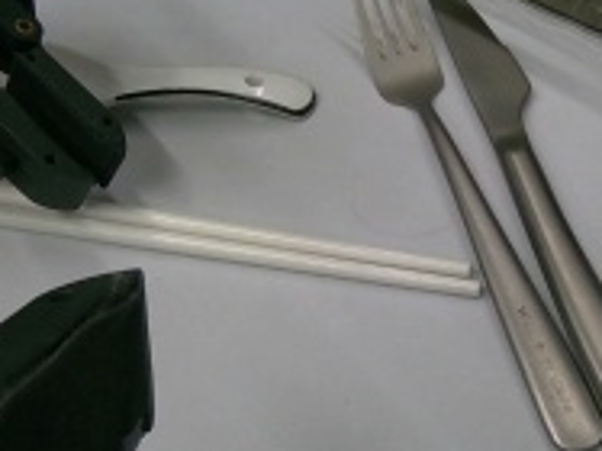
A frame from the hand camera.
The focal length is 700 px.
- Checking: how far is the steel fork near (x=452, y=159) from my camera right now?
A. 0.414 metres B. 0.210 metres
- B
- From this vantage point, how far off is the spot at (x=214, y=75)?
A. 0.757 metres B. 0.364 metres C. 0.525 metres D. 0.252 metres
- D
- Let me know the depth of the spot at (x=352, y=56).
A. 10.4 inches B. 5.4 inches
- A
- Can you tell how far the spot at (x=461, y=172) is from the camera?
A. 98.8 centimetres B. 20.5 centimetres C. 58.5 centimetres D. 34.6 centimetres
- B
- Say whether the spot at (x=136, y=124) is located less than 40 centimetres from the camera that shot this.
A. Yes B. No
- A
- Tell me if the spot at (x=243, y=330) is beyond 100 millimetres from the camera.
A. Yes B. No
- A
